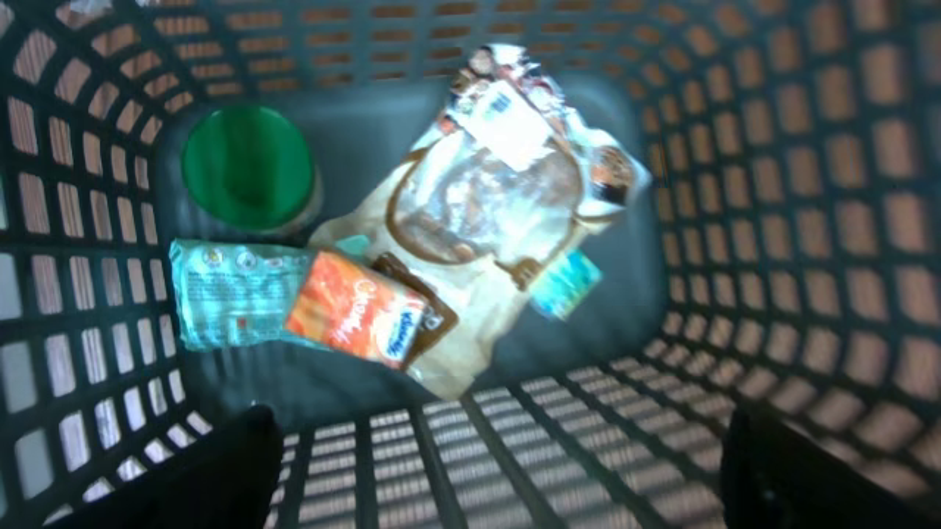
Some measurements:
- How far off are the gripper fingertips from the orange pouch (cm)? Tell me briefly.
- About 19.5 cm.
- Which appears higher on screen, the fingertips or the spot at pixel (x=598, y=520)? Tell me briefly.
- In the 2D image, the fingertips appear higher than the spot at pixel (x=598, y=520).
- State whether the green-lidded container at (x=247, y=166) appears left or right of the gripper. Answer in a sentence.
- Pretty sure it's left.
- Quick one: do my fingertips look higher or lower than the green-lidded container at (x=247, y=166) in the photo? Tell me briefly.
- In the photo, the fingertips appear lower than the green-lidded container at (x=247, y=166).
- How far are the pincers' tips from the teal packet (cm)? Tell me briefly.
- Close to 25.6 cm.
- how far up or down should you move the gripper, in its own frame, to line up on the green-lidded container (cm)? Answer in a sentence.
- Moving 0.8 cm up aligns it.
